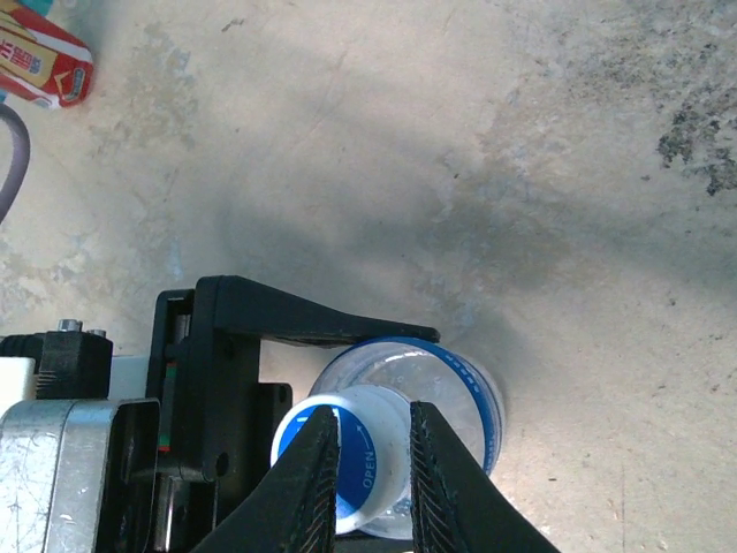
Checking: how far is the cap at pixel (380, 472) from my camera right now in metres? Number only. Answer: 0.095
Can you tell how far pixel (24, 282) is from the camera in metres? Number only. Answer: 0.415
Depth estimate for pixel (586, 120), please. Answer in metres. Number only. Answer: 0.247
Which has more distance from the camera: pixel (335, 278) or pixel (55, 235)? Answer: pixel (55, 235)
how far is it pixel (24, 282) to the cap at pixel (380, 472)
Answer in metres. Number only. Answer: 0.455
